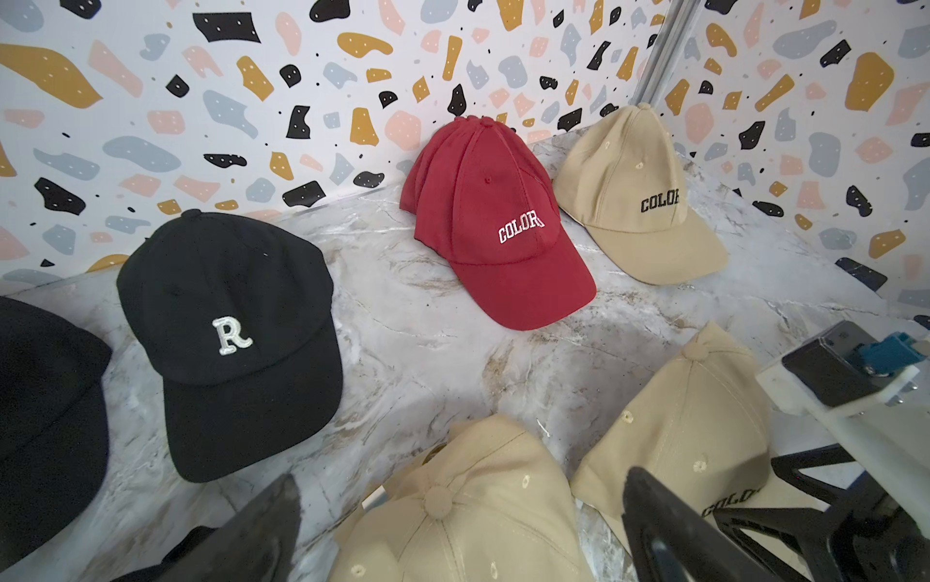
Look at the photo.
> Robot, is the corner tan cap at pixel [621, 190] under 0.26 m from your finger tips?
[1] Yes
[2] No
[2]
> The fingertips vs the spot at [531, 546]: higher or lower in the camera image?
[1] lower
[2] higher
[2]
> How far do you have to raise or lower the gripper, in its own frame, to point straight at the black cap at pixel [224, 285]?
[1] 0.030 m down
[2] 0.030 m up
[1]
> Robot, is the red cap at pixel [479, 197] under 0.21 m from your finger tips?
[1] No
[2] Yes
[1]
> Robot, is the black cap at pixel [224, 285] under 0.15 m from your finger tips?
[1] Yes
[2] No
[2]
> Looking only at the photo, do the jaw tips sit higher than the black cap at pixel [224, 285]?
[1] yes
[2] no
[2]
